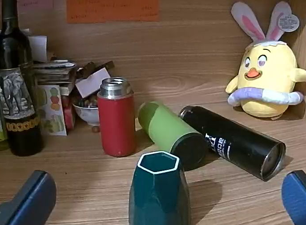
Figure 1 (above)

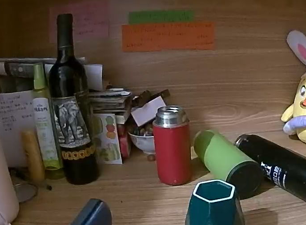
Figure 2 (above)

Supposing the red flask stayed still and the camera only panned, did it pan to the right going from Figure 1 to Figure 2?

no

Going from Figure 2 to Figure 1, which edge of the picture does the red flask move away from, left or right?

right

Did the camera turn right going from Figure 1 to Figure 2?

no

